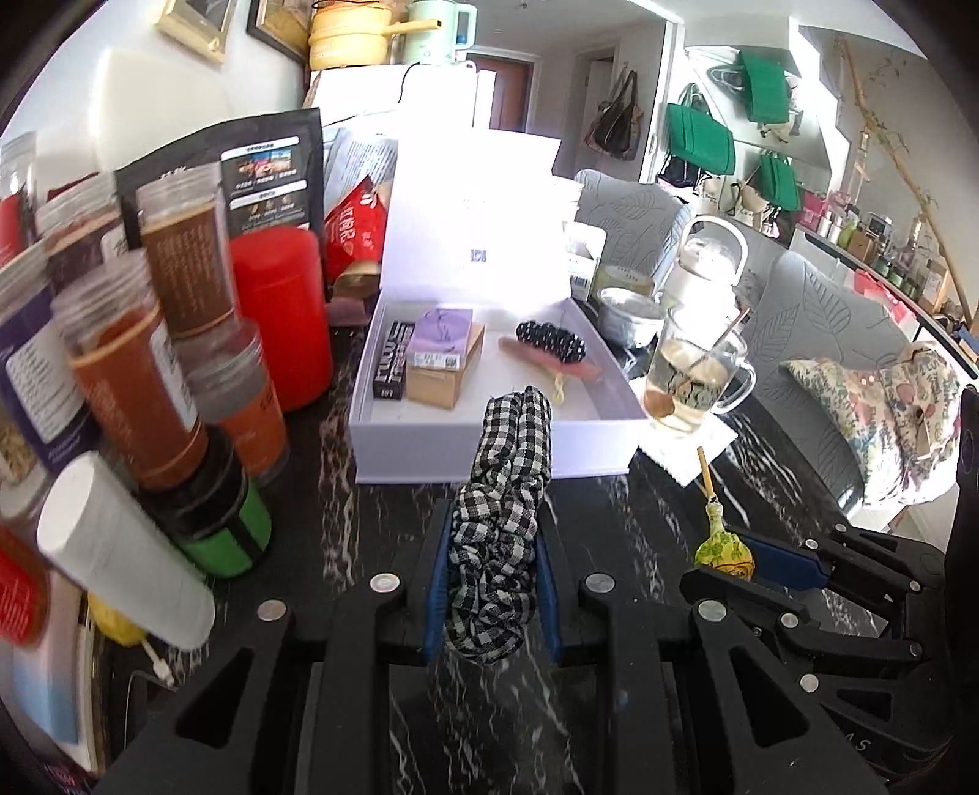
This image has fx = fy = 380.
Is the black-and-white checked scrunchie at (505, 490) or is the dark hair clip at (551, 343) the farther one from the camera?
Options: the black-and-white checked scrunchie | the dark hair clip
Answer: the dark hair clip
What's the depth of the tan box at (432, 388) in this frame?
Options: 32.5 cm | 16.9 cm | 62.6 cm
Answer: 32.5 cm
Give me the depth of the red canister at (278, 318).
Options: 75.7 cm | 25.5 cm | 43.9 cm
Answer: 25.5 cm
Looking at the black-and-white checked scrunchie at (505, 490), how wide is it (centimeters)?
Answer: 2.5 cm
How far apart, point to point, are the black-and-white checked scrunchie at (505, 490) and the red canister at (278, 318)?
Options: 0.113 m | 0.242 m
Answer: 0.242 m
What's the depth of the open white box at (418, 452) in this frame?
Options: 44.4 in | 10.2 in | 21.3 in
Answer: 10.2 in
